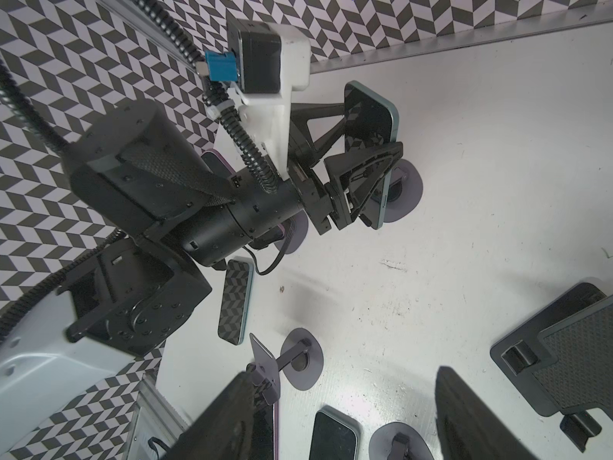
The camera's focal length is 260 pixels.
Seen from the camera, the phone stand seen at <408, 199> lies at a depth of 13.6 inches.
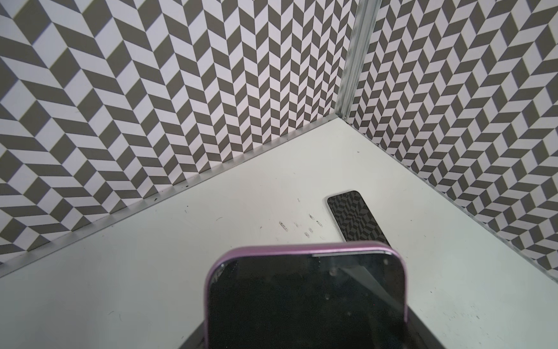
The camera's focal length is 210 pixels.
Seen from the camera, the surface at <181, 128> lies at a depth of 14.7 inches.
